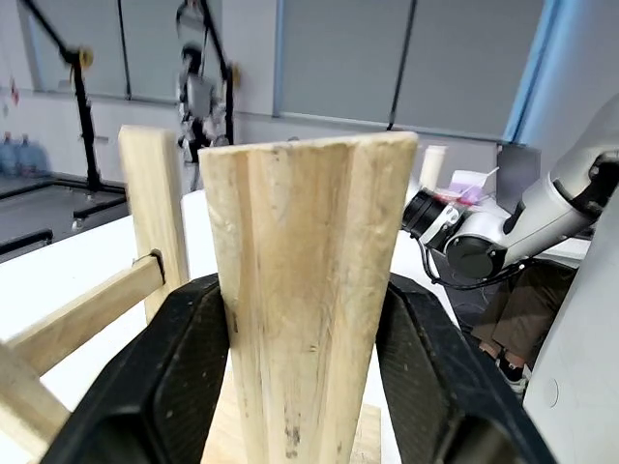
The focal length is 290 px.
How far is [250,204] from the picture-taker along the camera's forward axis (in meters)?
0.068

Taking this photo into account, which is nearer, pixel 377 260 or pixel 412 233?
pixel 377 260

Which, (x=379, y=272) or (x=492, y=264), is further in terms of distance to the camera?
(x=492, y=264)

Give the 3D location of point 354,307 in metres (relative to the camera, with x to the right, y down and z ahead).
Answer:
(0.011, 0.014, 0.074)

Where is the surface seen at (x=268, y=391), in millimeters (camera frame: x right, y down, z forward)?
(-13, 43, 92)

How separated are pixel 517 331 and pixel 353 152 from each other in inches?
42.59

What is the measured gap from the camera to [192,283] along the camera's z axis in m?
0.082

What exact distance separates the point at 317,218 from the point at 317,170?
0.011 meters

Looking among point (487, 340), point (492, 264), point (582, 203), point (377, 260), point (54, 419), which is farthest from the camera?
point (487, 340)

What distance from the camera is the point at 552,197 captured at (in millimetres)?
297

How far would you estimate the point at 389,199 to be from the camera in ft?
0.207

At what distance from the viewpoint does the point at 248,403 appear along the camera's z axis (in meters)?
0.095

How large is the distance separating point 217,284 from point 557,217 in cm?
35.6

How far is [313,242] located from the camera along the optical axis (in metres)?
0.070

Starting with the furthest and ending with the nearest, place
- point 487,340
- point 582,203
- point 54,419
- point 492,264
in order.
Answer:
point 487,340
point 492,264
point 582,203
point 54,419

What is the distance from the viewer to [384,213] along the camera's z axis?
64mm

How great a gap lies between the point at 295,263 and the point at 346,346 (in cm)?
2.8

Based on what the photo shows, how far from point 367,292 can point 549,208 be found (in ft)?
1.090

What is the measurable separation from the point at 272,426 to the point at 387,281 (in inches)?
2.59

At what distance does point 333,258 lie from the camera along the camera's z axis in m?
0.070

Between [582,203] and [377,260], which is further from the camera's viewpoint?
[582,203]

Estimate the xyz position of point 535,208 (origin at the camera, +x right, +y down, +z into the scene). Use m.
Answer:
(0.241, -0.048, 0.314)

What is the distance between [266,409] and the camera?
95 mm
